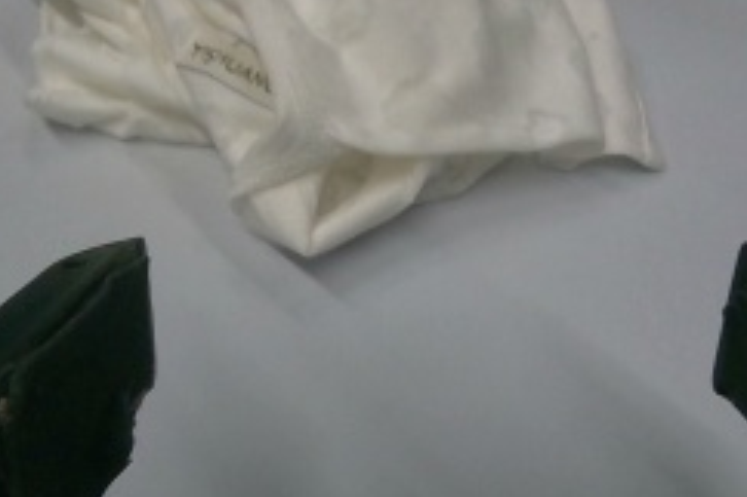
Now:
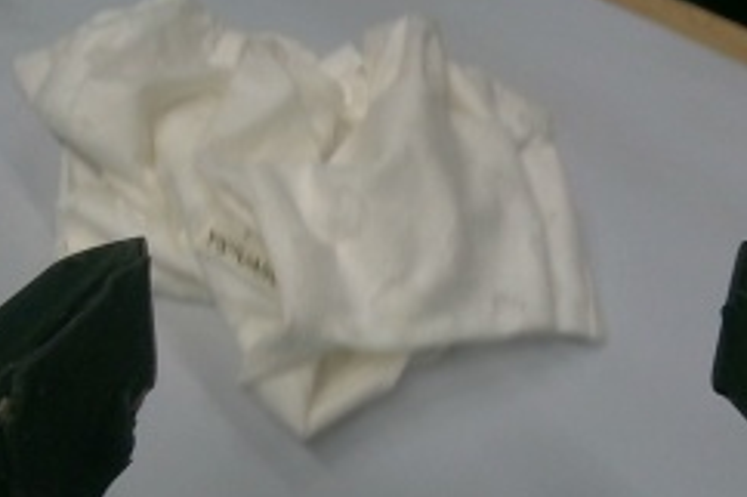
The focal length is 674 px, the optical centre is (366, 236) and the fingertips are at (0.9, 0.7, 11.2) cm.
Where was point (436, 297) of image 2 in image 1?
[460, 102]
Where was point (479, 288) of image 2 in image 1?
[511, 99]
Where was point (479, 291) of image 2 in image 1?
[511, 103]
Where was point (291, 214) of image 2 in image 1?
[286, 12]
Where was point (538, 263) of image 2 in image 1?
[580, 79]
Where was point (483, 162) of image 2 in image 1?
out of view
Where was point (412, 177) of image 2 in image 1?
out of view
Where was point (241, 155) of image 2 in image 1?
out of view
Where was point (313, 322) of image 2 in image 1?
[312, 119]
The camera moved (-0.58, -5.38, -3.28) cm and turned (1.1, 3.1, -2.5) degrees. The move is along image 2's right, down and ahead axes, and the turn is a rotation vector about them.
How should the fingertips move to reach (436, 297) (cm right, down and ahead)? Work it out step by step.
Match in image 1: (460, 102)
Lens distortion: small
Corrected for the turn = (460, 102) rotated by (-1.1, -3.1, 2.5) degrees = (428, 120)
Parallax in y = 120 - 297 = -177 px
Pixels from centre = 120 - 236 = -116 px
Depth = (focal length · move down - pixels from centre · move ahead) / parallax = (674 · (-5.38) - (-116) · (-3.28)) / (-177) = (-3626.12 - 380.48) / (-177) = -4006.6 / (-177) = 22.6 cm
Right of the camera = (x - centre x) · depth / focal length = (436 - 366) · 22.6 / 674 = 2.3 cm
Down from the camera = (y - centre y) · depth / focal length = (297 - 236) · 22.6 / 674 = 2.0 cm
From the fingertips = (right, down, depth) - fingertips = (2.3, 2.0, 22.6) - (0.9, 0.7, 11.2) = (1.4, 1.3, 11.4) cm
Between the fingers? no
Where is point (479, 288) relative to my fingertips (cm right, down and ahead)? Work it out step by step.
Match in image 1: (511, 99)
Lens distortion: small
Corrected for the turn = (511, 99) rotated by (-1.1, -3.1, 2.5) degrees = (478, 119)
Parallax in y = 119 - 288 = -169 px
Pixels from centre = 119 - 236 = -117 px
Depth = (focal length · move down - pixels from centre · move ahead) / parallax = (674 · (-5.38) - (-117) · (-3.28)) / (-169) = (-3626.12 - 383.76) / (-169) = -4009.88 / (-169) = 23.7 cm
Right of the camera = (x - centre x) · depth / focal length = (479 - 366) · 23.7 / 674 = 4.0 cm
Down from the camera = (y - centre y) · depth / focal length = (288 - 236) · 23.7 / 674 = 1.8 cm
From the fingertips = (right, down, depth) - fingertips = (4.0, 1.8, 23.7) - (0.9, 0.7, 11.2) = (3.1, 1.1, 12.5) cm
Between the fingers? no
